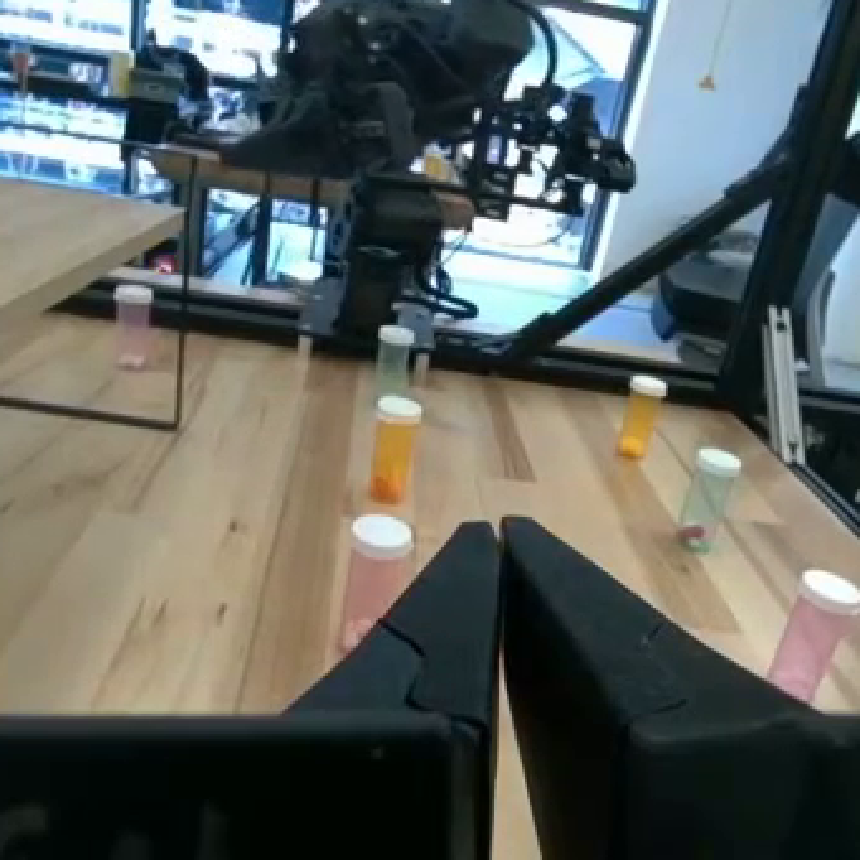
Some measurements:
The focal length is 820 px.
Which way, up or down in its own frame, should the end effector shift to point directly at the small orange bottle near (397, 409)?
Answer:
down
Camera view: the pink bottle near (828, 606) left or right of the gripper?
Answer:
right
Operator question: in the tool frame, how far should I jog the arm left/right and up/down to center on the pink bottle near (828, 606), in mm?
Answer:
173 millimetres to the right, 151 millimetres down
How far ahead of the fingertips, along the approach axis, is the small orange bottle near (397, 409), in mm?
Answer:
365 millimetres
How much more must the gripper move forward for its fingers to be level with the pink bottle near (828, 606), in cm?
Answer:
22 centimetres
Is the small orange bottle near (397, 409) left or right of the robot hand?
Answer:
left
